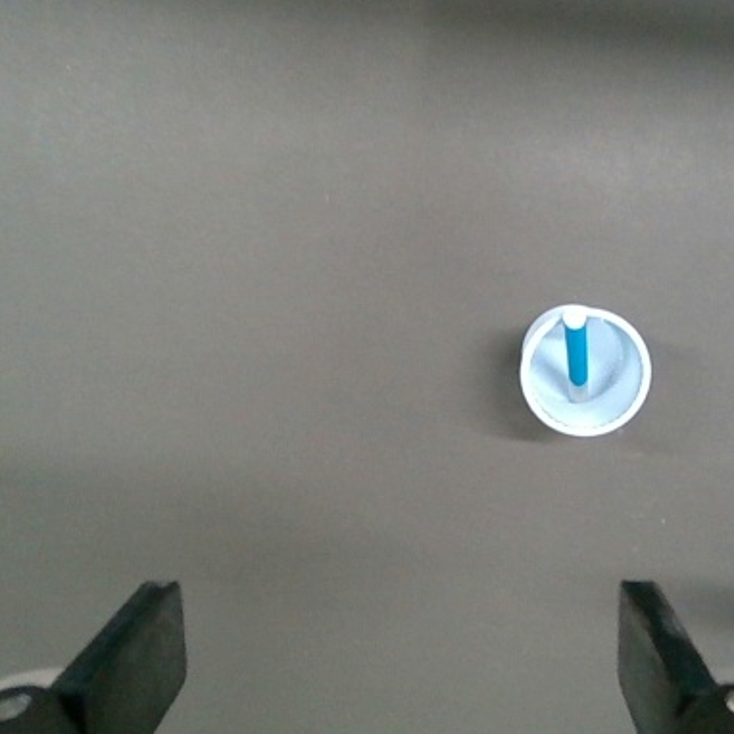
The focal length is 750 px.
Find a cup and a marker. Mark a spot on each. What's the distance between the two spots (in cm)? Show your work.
Cup: pixel (613, 389), depth ≈ 57.8 cm
Marker: pixel (579, 352), depth ≈ 56.2 cm
Offset in the image plane ≈ 4.1 cm
Depth offset = 57.8 - 56.2 = 1.6 cm
Total distance = √(offset in the image plane² + depth offset²) = √(4.1² + 1.6²) = 4.4 cm
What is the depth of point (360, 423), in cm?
62.8
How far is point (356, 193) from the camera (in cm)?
60.9
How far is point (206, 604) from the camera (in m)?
0.651
